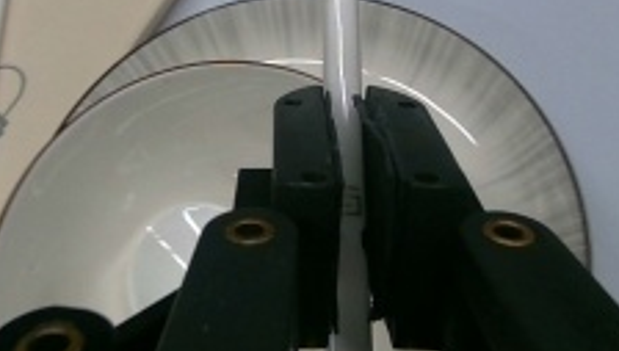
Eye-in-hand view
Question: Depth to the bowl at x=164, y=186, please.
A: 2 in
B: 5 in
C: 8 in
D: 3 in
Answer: C

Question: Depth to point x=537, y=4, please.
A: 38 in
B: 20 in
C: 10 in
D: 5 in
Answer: C

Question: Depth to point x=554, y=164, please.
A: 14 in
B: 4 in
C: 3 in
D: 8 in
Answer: D

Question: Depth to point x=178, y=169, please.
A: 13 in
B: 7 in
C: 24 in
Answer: B

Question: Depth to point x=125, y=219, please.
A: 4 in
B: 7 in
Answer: B

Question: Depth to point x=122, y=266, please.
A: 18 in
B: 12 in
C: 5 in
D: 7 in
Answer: D

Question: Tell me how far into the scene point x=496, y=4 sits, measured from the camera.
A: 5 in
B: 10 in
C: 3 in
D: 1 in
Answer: B

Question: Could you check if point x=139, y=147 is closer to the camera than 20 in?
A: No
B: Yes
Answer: B

